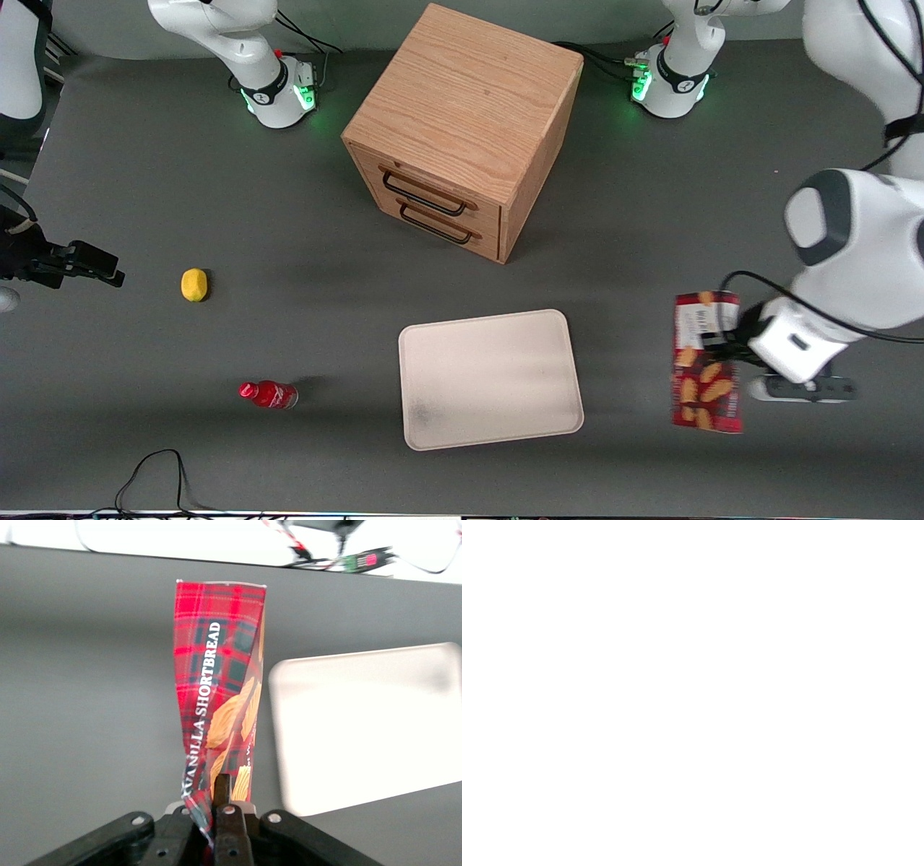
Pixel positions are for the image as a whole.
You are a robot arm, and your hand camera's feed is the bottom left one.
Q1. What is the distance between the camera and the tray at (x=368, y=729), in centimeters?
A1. Close to 50.4 cm.

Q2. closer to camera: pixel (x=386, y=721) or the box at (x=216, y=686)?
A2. The box at (x=216, y=686) is nearer.

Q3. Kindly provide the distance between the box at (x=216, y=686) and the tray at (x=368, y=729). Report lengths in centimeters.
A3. Somewhere around 46.7 cm.

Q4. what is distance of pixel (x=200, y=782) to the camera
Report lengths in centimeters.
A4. Pixel (x=200, y=782) sits about 11.0 cm away.

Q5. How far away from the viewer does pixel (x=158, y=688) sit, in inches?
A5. It's about 17.1 in away.

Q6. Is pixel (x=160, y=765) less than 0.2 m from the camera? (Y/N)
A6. N

